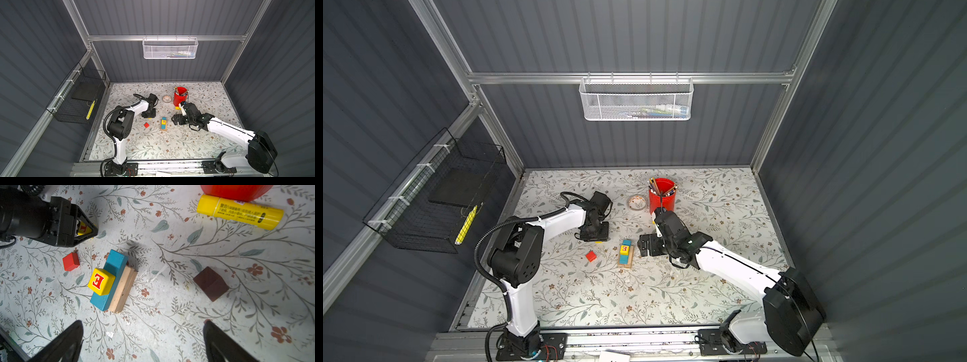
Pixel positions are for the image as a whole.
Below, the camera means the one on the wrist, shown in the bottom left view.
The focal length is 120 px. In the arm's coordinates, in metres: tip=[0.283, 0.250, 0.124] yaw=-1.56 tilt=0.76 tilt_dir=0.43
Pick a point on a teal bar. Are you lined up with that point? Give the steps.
Teal bar: pixel (119, 260)
Where the gripper would land, going straight down: (167, 305)
Error right in the picture ~ -0.064 m
Error up in the picture ~ 0.065 m
Picture right, in the arm's axes = (cos(yaw), sin(yaw)) = (cos(-1.56), sin(-1.56)) = (0.011, -1.000)
Picture up, in the arm's axes = (-sin(yaw), cos(yaw)) = (1.000, 0.011)
Move = error right * picture right + error up * picture up = -0.064 * (0.011, -1.000) + 0.065 * (1.000, 0.011) = (0.064, 0.065) m
Goal = tip + move = (0.283, 0.250) + (0.064, 0.065) = (0.347, 0.315) m
Distance to move = sqrt(0.064**2 + 0.065**2) = 0.091 m
Lined up (within 0.02 m)? 0.091 >= 0.02, so no
